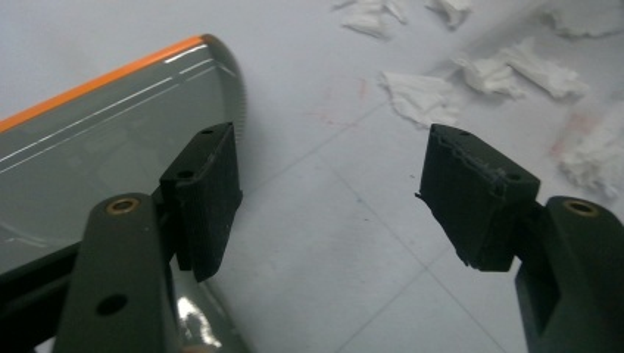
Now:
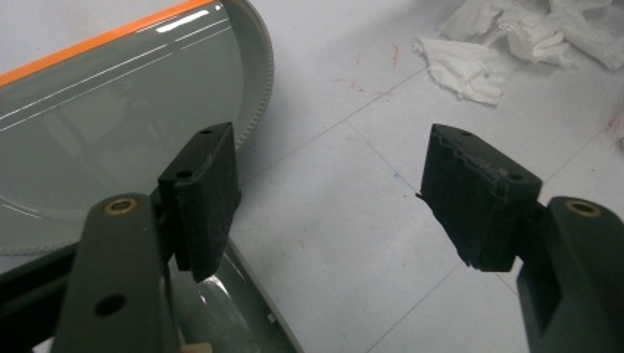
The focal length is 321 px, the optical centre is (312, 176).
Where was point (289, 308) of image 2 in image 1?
[260, 323]
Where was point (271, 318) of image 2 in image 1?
[234, 332]
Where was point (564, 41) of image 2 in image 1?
[512, 74]
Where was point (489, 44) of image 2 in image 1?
[446, 78]
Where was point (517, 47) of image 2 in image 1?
[471, 80]
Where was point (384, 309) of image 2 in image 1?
[345, 322]
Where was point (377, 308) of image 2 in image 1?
[338, 321]
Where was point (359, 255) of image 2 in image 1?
[324, 274]
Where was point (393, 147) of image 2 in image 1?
[357, 175]
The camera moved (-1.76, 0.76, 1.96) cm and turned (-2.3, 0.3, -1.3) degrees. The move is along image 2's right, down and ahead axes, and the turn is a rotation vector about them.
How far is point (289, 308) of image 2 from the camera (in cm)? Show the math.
Same point in image 1: (260, 323)
Lens distortion: small
Without the rotation = (260, 323) rotated by (2.3, -0.3, 1.3) degrees = (256, 307)
Parallax in x = 256 - 289 = -33 px
Pixels from centre = 256 - 312 = -56 px
Depth = (focal length × move right - pixels from centre × move ahead) / parallax = (321 × (-1.76) - (-56) × 1.96) / (-33) = (-564.96 - (-109.76)) / (-33) = -455.2 / (-33) = 13.8 cm
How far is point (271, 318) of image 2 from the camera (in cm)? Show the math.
Same point in image 1: (234, 332)
Lens distortion: small
Without the rotation = (234, 332) rotated by (2.3, -0.3, 1.3) degrees = (230, 315)
Parallax in x = 230 - 271 = -41 px
Pixels from centre = 230 - 312 = -82 px
Depth = (focal length × move right - pixels from centre × move ahead) / parallax = (321 × (-1.76) - (-82) × 1.96) / (-41) = (-564.96 - (-160.72)) / (-41) = -404.24 / (-41) = 9.9 cm
